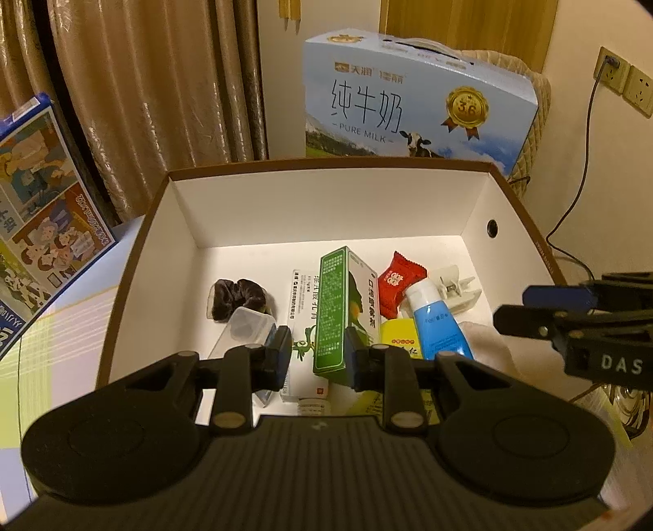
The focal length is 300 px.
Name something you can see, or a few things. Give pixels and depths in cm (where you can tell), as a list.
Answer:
- white plastic clip [453,288]: 27.4 cm
- dark scrunchie [239,295]: 27.8 cm
- yellow packet [398,339]
- brown-rimmed white box [326,163]: 27.7 cm
- green-and-white carton [343,310]: 24.1 cm
- milk carton [416,102]: 29.3 cm

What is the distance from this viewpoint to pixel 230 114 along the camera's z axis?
3.646 feet

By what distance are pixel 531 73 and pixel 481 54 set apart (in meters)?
0.19

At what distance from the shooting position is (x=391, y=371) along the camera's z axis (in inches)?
3.35

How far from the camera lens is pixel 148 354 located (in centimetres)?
20.7

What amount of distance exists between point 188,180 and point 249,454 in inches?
10.93

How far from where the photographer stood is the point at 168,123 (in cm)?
108.7

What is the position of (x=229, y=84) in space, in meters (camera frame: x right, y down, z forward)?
(-0.345, -0.669, 0.996)

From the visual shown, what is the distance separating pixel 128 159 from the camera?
43.22 inches

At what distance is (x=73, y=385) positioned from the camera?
23.3 cm

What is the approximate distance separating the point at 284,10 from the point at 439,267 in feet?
2.36

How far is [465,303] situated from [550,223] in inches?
25.59

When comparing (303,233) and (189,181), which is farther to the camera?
(303,233)

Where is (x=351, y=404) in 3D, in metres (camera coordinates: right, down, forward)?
(0.027, 0.121, 0.232)

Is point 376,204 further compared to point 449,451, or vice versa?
point 376,204

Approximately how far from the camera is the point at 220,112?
42.50 inches

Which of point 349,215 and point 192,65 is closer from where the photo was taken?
point 349,215

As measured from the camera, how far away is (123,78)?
834 millimetres
